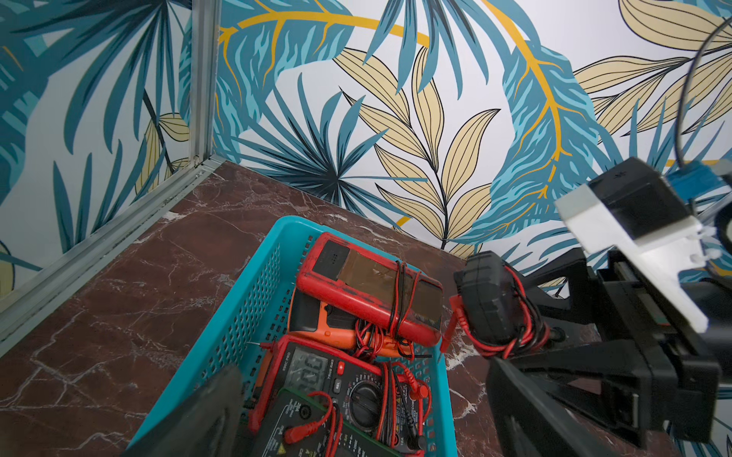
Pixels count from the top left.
**Distance, please: fingertips to the orange multimeter at column 321, row 322.**
about 236 mm

**how much do we shift the wrist sideways to center the fingers on the red multimeter at column 349, row 277**
left 20 mm

**What forward advance puts the fingertips level with the red multimeter at column 349, row 277?**
about 198 mm

